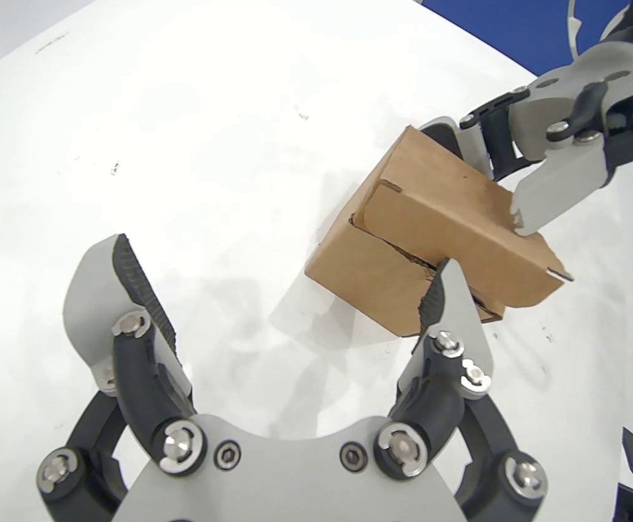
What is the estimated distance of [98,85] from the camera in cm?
20.9

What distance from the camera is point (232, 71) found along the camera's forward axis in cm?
25.4

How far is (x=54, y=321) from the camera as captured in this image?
150 mm

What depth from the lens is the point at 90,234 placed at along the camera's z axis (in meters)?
0.171

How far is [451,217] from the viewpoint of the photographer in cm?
12.2

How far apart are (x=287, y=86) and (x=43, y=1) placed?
5.288 feet

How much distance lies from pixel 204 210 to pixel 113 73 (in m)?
0.149

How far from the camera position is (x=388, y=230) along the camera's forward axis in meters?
0.133

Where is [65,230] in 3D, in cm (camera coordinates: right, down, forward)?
(-15.7, -1.9, 16.8)

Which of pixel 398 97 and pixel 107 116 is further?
pixel 398 97

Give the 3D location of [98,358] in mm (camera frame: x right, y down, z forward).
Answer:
(-57, 26, 72)

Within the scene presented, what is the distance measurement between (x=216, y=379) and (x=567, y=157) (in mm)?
202

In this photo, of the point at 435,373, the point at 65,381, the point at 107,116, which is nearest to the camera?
the point at 435,373

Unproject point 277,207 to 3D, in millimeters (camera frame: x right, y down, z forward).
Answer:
(-29, -40, 218)

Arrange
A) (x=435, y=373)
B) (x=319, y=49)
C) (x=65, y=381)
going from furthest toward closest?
1. (x=319, y=49)
2. (x=65, y=381)
3. (x=435, y=373)

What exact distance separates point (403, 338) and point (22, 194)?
270 mm

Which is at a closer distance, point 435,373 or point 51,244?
point 435,373

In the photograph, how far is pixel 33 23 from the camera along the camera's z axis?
945 millimetres

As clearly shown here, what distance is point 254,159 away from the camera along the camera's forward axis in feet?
0.745

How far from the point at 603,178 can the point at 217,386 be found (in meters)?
0.211

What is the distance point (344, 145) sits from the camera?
0.851 feet

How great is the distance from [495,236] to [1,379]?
9.69 inches

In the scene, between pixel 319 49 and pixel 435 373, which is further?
pixel 319 49
